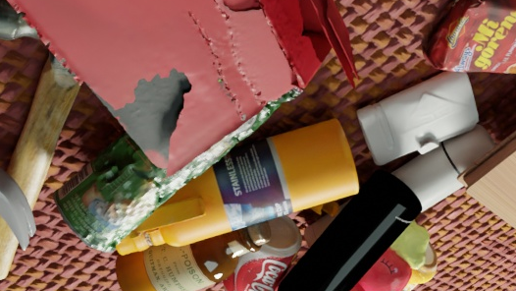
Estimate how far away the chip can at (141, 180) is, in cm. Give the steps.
Opposite edges: (96, 249), (250, 122)
Actual size across the view ~ 16.7 cm
Apparent size = sqrt((250 - 96)**2 + (249 - 122)**2) = 200 px
Focal length ~ 900 px
Depth = focal length * actual size / apparent size = 900 * 16.7 / 200 = 75.2 cm
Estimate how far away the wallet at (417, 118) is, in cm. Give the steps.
Opposite edges: (365, 141), (473, 94)
Actual size across the view ~ 11.6 cm
Apparent size = sqrt((473 - 365)**2 + (141 - 94)**2) = 118 px
Depth = focal length * actual size / apparent size = 900 * 11.6 / 118 = 88.5 cm
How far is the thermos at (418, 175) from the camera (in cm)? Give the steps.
Opposite edges: (310, 245), (492, 139)
Actual size across the view ~ 22.4 cm
Apparent size = sqrt((492 - 310)**2 + (245 - 139)**2) = 211 px
Depth = focal length * actual size / apparent size = 900 * 22.4 / 211 = 95.5 cm
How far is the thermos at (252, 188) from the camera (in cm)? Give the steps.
Opposite edges: (117, 246), (357, 174)
Actual size across the view ~ 23.5 cm
Apparent size = sqrt((357 - 117)**2 + (246 - 174)**2) = 251 px
Depth = focal length * actual size / apparent size = 900 * 23.5 / 251 = 84.3 cm
